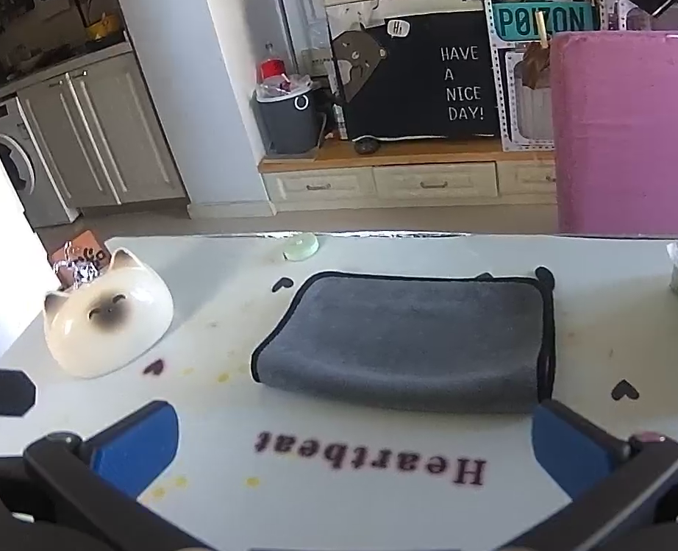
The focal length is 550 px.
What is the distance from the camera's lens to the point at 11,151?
2632 mm

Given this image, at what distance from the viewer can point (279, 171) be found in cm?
227.9

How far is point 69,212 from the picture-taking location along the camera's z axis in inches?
113.87

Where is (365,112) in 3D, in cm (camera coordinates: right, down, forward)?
(10.0, -63.8, 208.8)

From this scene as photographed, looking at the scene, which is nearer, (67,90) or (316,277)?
(316,277)

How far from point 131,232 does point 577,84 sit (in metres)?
2.156

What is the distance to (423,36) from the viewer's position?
180.6 centimetres

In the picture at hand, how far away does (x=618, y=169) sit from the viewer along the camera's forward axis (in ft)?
4.985

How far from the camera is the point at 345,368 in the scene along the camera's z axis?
545 mm

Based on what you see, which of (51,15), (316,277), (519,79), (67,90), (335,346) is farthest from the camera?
(51,15)

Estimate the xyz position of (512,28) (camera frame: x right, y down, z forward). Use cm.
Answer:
(57.1, -82.1, 162.0)

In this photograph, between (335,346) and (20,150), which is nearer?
(335,346)

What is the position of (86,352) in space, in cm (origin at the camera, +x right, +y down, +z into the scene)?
(-31.0, 9.4, 61.7)

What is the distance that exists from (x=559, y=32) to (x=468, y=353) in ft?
4.858

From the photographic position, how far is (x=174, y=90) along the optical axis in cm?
216.1

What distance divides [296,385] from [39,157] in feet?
9.085

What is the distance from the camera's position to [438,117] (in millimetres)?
1983

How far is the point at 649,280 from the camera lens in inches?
21.89

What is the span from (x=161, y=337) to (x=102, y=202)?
7.854 feet

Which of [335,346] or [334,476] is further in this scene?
[335,346]

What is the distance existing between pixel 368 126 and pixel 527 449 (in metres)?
1.835

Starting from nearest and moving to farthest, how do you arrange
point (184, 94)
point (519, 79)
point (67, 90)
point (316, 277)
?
point (316, 277)
point (519, 79)
point (184, 94)
point (67, 90)

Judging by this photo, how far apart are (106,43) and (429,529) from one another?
2.382 m
